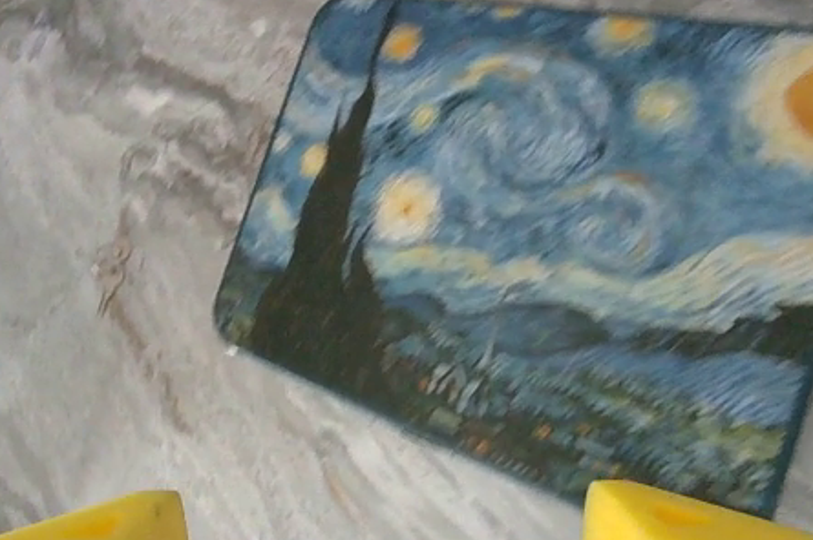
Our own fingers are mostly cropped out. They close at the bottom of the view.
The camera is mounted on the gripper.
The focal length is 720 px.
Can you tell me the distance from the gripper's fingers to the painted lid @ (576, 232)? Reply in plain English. That's about 11.4 centimeters.
